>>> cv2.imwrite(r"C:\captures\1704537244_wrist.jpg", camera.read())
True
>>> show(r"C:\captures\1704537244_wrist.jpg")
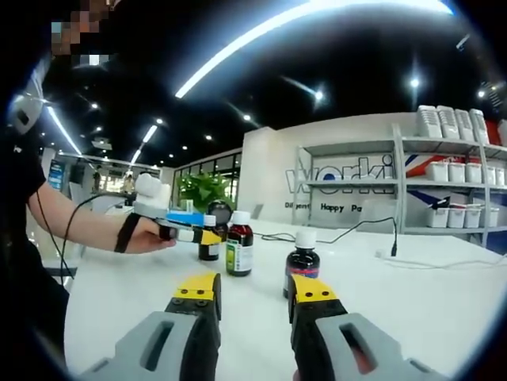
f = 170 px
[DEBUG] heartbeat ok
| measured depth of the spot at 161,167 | 6.58 meters |
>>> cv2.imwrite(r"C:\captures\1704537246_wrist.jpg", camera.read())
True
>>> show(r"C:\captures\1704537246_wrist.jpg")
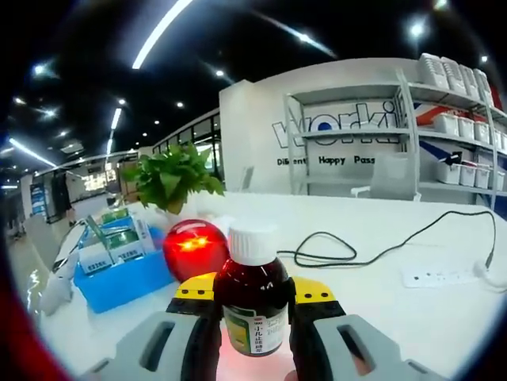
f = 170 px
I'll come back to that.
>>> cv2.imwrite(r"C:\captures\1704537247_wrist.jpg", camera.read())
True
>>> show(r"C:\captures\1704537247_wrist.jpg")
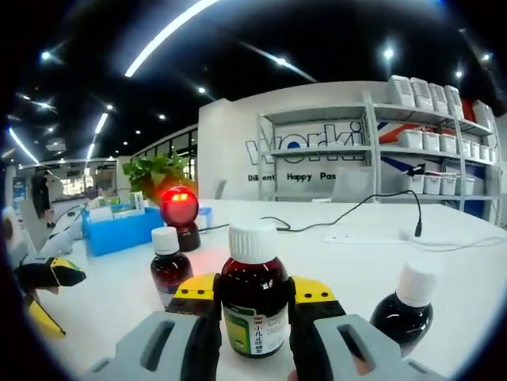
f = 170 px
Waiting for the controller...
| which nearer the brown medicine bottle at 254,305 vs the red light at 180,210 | the brown medicine bottle |
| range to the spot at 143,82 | 2.02 meters |
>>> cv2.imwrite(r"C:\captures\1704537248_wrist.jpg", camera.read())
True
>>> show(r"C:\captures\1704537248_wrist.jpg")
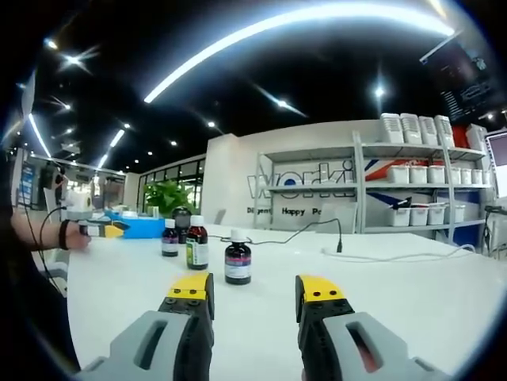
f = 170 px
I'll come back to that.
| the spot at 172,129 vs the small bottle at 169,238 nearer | the small bottle at 169,238 |
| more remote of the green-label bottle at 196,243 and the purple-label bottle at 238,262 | the green-label bottle |
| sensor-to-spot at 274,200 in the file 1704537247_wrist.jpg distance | 2.71 meters |
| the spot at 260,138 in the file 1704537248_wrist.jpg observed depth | 3.35 meters |
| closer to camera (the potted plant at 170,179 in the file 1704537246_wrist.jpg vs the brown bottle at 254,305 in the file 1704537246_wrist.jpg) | the brown bottle |
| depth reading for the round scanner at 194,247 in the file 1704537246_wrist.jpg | 0.18 meters |
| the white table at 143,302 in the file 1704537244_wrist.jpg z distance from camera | 0.14 meters |
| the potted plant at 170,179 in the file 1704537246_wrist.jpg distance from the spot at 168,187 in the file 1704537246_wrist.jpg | 0.03 meters |
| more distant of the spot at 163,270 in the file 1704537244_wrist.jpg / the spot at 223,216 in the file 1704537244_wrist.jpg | the spot at 223,216 in the file 1704537244_wrist.jpg |
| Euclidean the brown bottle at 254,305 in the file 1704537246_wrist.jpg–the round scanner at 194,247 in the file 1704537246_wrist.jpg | 0.12 meters |
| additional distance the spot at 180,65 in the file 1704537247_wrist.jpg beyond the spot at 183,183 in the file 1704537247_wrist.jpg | 1.16 meters |
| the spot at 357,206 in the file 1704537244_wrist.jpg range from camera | 2.28 meters |
